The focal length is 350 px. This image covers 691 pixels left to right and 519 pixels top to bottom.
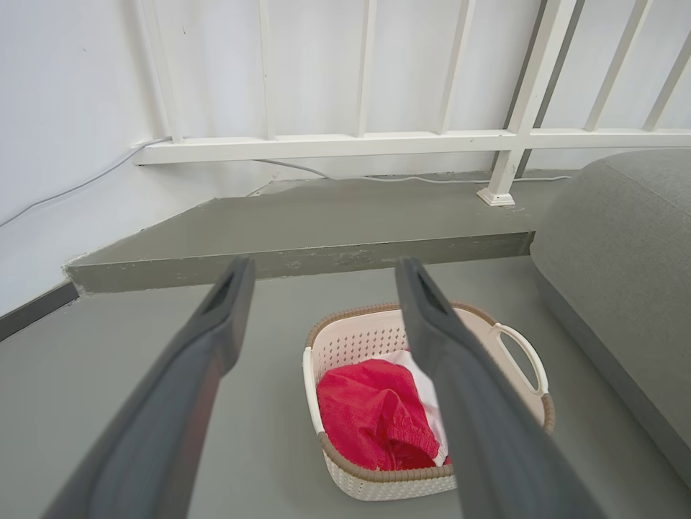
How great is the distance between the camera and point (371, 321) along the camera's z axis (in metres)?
0.54

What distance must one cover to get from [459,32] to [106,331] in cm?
89.0

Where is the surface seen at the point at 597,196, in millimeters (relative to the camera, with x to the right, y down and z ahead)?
(392, -99, 574)

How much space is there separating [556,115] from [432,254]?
2.073 ft

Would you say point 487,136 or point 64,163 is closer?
point 64,163

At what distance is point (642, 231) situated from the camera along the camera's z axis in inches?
19.69

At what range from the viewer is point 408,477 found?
0.38m

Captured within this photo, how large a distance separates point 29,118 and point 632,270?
0.92 m

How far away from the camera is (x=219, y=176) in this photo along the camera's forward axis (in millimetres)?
877

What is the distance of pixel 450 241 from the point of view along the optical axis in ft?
2.69

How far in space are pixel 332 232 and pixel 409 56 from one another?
1.713ft

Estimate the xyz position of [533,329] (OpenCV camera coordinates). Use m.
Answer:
(0.356, 0.134, 0.707)

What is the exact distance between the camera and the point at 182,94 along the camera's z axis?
27.31 inches

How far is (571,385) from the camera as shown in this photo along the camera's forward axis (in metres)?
0.61

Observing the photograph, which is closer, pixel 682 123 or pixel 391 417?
pixel 391 417

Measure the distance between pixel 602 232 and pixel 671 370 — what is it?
204 mm

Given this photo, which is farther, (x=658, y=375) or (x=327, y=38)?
(x=327, y=38)

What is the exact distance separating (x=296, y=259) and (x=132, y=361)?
0.36m

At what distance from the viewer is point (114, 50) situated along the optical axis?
0.55 meters

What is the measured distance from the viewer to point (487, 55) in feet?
3.15

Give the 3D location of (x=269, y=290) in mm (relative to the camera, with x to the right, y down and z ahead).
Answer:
(-162, 65, 743)
